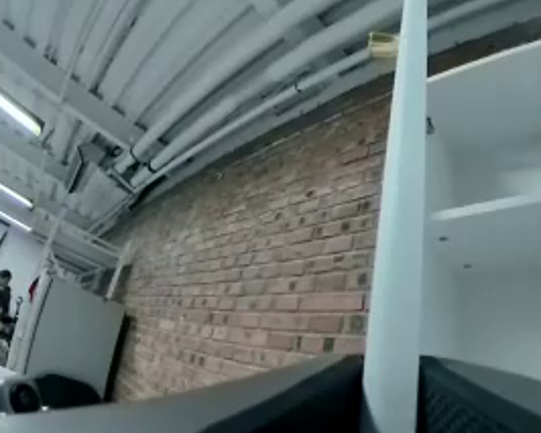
Q: Estimate the camera's range to the surface at [450, 41]. (Unit: cm)
A: about 94.9 centimetres
Q: Estimate the camera's range to the surface at [304, 13]. (Unit: cm)
A: about 104.9 centimetres
Q: Estimate the camera's range to the surface at [251, 198]. (Unit: cm)
A: about 149.7 centimetres
Q: Estimate the camera's range to the surface at [283, 362]. (Unit: cm)
A: about 87.5 centimetres
Q: Estimate the camera's range to the surface at [249, 70]. (Unit: cm)
A: about 180.5 centimetres
